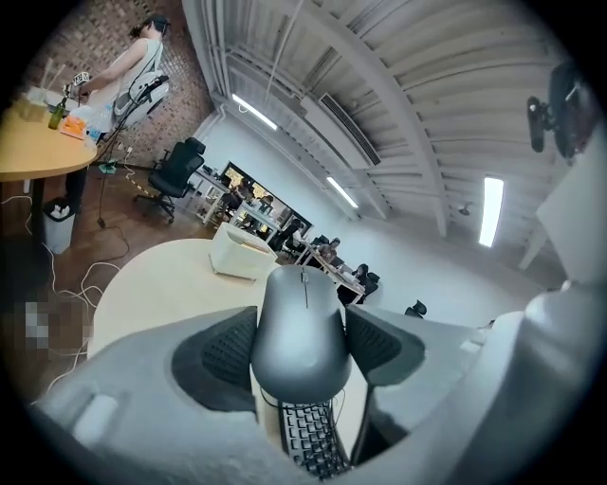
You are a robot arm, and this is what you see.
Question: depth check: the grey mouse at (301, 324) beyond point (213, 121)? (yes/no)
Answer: No

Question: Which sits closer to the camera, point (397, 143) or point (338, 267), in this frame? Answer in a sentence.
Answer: Between point (338, 267) and point (397, 143), the nearer to the camera turns out to be point (397, 143).

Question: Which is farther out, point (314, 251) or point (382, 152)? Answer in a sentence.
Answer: Of point (314, 251) and point (382, 152), the one sitting further away is point (314, 251).

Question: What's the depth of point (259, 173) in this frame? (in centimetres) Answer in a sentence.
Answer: Judging by eye, point (259, 173) is 397 centimeters from the camera.

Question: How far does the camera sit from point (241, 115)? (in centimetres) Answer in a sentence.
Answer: The estimated depth of point (241, 115) from the camera is 279 centimeters.

